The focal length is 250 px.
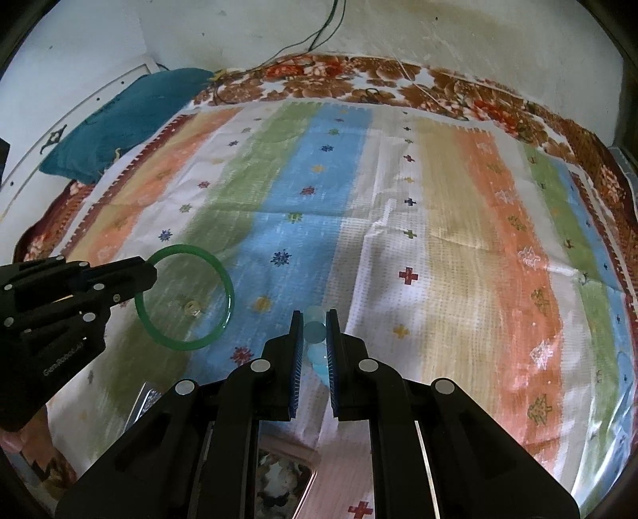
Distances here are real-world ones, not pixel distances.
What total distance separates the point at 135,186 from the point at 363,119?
1.682 ft

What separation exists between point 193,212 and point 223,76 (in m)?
0.740

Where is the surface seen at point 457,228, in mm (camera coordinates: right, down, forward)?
(178, -42, 276)

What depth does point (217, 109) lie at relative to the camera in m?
0.581

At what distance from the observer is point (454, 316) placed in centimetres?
21.7

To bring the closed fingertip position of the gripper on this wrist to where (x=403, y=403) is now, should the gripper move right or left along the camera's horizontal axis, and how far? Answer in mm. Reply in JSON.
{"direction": "right", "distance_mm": 23}

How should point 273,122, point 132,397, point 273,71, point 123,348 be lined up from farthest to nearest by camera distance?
1. point 273,71
2. point 273,122
3. point 123,348
4. point 132,397

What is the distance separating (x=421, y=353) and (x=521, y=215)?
0.300 m

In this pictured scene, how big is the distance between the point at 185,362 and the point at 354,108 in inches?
23.26

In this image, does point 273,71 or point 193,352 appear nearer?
point 193,352

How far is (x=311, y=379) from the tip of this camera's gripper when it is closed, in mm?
97

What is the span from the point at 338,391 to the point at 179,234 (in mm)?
326

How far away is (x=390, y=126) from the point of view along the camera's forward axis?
0.436 m

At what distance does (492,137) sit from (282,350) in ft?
2.095

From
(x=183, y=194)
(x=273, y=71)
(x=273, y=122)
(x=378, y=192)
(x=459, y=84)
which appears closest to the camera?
(x=378, y=192)

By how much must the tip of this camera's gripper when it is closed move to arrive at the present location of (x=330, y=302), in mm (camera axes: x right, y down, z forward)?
(11, 3, 110)

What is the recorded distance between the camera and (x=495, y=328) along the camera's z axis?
0.203 m

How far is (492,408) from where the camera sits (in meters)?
0.159

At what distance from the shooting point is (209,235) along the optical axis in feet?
1.002

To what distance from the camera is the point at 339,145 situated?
0.398 meters

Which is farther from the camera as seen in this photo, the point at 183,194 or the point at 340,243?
the point at 183,194

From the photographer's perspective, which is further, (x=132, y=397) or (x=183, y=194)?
(x=183, y=194)

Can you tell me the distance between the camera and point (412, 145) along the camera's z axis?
39.1 centimetres

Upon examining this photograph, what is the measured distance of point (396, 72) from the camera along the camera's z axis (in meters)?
0.568

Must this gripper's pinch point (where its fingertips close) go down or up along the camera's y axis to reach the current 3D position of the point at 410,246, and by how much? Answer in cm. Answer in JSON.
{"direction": "up", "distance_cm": 5.4}

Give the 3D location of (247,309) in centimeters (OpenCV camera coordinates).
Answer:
(-7.3, 5.0, 24.3)

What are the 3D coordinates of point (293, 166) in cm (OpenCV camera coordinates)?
(-4.0, -15.3, 37.3)
